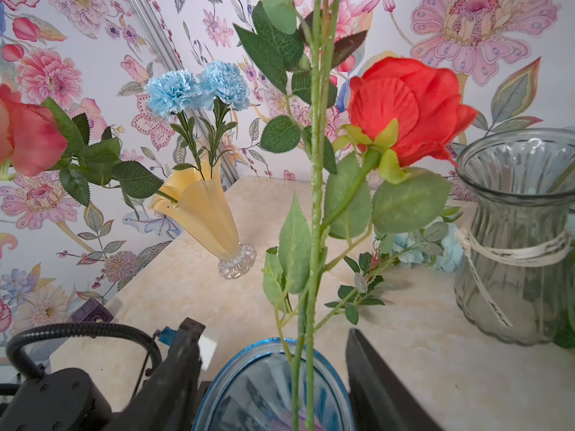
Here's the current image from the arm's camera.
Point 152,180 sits 27 centimeters from the camera.
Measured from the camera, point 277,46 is 15 centimeters away.
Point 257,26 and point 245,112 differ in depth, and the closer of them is point 257,26.
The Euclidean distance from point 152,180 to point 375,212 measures 23 centimeters.
